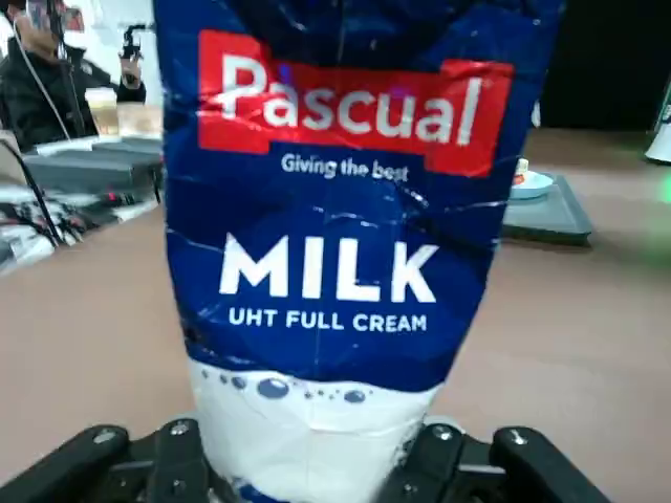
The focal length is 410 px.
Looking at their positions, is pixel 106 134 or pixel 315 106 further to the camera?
pixel 106 134

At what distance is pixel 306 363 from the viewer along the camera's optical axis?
7.6 cm

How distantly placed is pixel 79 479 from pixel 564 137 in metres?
1.535

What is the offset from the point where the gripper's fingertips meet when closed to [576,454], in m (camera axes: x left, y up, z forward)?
(-0.153, -0.069, 0.089)

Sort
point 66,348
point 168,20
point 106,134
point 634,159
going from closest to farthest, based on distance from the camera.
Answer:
point 168,20 < point 66,348 < point 634,159 < point 106,134

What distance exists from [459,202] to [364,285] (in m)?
0.022

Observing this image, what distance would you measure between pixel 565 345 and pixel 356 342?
33.1 cm

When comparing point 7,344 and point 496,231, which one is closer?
point 496,231

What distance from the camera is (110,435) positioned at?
0.359 feet

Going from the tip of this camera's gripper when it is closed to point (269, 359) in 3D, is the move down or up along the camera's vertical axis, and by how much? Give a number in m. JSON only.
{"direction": "up", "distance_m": 0.032}

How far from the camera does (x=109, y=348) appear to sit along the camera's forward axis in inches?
13.18

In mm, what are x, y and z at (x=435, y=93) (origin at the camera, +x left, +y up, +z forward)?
(-16, 26, 65)

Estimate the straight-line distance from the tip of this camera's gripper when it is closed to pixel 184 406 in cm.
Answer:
16.5

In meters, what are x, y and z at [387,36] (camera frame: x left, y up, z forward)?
(-0.008, 0.034, 0.062)

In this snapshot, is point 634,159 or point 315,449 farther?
point 634,159

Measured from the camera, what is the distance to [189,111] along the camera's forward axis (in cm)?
6.5

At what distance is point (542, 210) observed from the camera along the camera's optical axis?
63.7 cm

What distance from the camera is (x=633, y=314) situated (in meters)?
0.384

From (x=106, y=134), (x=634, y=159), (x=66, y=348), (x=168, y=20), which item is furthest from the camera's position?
(x=106, y=134)

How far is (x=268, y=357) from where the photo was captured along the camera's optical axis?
2.96 inches

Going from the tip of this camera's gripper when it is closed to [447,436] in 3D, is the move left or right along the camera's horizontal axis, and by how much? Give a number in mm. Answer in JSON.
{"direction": "right", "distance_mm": 36}

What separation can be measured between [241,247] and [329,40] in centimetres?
3.7

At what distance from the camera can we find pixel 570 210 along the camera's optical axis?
2.064 feet

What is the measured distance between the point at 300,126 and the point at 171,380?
0.285m

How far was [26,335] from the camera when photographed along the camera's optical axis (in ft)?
1.145

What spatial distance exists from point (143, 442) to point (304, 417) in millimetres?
51

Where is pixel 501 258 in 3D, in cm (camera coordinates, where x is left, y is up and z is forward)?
(-20.1, -0.1, 49.6)
